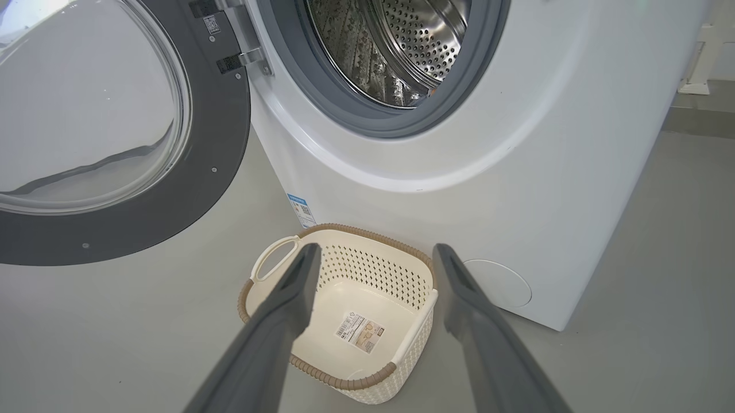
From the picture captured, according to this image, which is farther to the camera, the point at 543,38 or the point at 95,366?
the point at 95,366

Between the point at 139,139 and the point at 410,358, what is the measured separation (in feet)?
1.413

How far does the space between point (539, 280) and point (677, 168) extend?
541 millimetres

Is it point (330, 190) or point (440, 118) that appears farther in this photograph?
point (330, 190)

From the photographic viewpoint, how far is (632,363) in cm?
34.2

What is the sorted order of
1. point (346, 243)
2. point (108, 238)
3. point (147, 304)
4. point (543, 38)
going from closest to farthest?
1. point (543, 38)
2. point (108, 238)
3. point (346, 243)
4. point (147, 304)

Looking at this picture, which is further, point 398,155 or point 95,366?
point 95,366

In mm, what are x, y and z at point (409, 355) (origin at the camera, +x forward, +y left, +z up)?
(308, -47, -168)

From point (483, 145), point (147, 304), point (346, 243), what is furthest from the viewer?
point (147, 304)

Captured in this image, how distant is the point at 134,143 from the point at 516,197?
0.463m

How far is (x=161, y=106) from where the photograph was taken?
352 mm

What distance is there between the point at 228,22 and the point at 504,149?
387 millimetres

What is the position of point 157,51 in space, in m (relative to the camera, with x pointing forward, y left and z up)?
(0.323, 0.247, 0.181)

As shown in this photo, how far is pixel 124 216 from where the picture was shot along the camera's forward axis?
372mm

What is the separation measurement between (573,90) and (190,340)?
2.223 feet

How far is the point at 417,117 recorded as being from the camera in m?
0.327

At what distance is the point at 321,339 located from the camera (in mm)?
463

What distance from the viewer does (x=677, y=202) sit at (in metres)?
0.515

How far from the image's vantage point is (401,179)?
0.403 metres

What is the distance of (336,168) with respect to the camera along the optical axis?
0.455 meters

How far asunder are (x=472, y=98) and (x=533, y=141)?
0.235 ft

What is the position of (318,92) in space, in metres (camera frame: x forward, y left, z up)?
(0.399, 0.067, 0.159)

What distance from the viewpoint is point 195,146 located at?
39.3cm
